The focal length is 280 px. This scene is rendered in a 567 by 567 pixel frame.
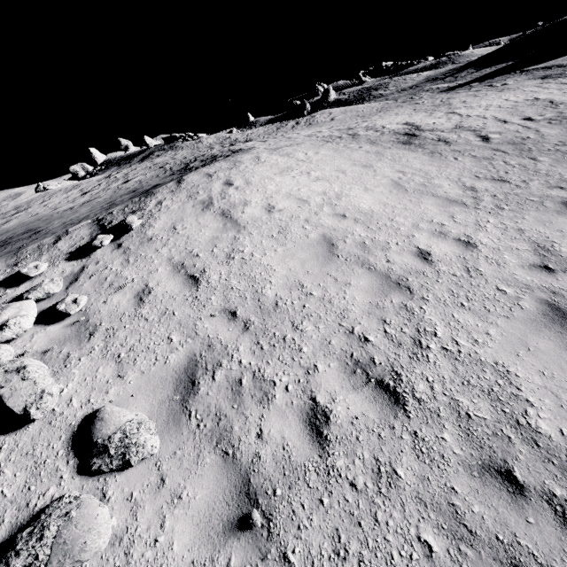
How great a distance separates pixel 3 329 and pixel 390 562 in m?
6.69

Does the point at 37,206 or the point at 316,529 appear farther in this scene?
the point at 37,206

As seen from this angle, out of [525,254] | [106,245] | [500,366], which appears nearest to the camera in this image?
[500,366]

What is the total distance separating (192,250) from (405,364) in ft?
17.1

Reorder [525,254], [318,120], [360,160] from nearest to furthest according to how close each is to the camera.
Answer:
[525,254]
[360,160]
[318,120]

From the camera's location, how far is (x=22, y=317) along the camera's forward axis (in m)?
5.23

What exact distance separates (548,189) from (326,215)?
6.04m

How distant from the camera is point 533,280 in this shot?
5.09m

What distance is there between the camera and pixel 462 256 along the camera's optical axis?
5.80m

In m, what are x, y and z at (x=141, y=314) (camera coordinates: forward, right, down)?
(5.43, -2.73, 0.59)

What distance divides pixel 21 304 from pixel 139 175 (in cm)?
1895

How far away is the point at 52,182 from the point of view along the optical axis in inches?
1043

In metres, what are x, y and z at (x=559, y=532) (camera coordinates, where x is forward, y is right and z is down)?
(2.64, 2.57, 2.32)

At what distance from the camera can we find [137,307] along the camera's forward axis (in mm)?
5570

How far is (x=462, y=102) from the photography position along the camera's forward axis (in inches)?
792

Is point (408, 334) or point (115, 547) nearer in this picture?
point (115, 547)

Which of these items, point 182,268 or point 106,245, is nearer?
point 182,268

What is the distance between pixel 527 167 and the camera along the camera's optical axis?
351 inches

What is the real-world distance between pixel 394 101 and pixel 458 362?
35019 millimetres

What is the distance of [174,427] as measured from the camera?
3822 mm

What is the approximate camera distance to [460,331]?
4445mm

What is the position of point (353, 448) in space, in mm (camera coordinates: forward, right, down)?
(3416, 838, 1991)

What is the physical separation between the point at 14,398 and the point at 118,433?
5.64 feet
